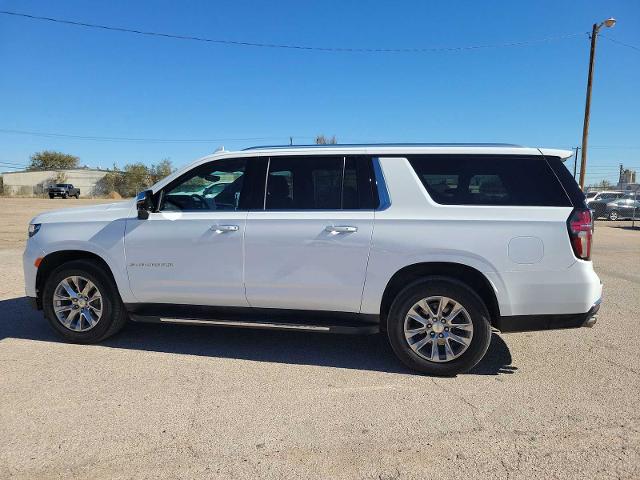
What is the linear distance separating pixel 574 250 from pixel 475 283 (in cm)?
81

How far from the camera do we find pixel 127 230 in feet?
14.3

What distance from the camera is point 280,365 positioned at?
4102mm

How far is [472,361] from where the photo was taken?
12.6 ft

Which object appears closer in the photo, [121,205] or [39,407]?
[39,407]

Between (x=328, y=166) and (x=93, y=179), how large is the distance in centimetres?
7744

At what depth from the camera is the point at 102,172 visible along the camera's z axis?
76.2 meters

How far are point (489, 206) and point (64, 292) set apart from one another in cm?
415

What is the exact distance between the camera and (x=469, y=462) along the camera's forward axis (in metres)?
2.68

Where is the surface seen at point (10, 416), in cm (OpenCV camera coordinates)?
(-216, 123, 316)

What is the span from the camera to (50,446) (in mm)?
2816

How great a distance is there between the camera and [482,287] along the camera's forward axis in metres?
3.88

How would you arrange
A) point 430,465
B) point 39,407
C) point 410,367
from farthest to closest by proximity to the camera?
1. point 410,367
2. point 39,407
3. point 430,465

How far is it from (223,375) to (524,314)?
258 cm

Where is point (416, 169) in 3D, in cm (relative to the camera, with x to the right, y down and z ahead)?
(84, -62, 396)

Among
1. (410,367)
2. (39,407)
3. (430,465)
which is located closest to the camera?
(430,465)

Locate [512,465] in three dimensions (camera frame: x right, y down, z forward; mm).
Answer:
(1125, 1318, 2650)

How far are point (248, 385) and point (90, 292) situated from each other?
2025 millimetres

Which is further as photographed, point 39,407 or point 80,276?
point 80,276

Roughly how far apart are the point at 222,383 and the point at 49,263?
2.33 metres

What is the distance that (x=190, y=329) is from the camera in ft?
16.8

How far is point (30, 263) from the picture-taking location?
4.58m

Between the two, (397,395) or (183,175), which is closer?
(397,395)
